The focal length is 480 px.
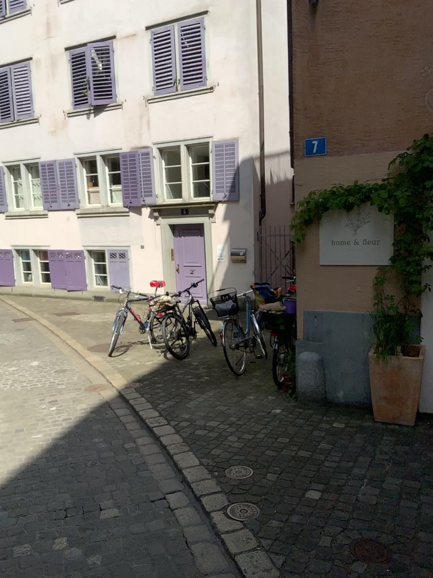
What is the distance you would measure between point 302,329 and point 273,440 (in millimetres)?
1367

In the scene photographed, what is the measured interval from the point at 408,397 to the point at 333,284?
1.20 metres

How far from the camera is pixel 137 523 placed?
2.76m

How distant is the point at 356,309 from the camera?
4547 mm

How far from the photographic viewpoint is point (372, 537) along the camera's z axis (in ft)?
8.11

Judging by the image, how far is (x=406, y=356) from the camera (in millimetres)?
4145

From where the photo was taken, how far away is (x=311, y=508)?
2.77 meters

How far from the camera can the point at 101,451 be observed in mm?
3779

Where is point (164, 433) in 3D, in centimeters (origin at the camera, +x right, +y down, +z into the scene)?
(-44, 123, 406)

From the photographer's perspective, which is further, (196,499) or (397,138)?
(397,138)

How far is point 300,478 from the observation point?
123 inches

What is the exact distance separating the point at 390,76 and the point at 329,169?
902 mm

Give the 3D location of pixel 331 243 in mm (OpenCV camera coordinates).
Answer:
(1075, -409, 4547)

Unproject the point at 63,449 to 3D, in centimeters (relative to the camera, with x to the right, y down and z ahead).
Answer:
(-123, 129, 383)

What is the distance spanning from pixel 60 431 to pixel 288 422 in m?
1.99

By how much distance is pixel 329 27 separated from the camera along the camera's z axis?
429 centimetres

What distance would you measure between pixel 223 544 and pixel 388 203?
293 centimetres

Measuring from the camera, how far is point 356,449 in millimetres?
3598

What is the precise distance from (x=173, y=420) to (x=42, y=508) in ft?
5.07
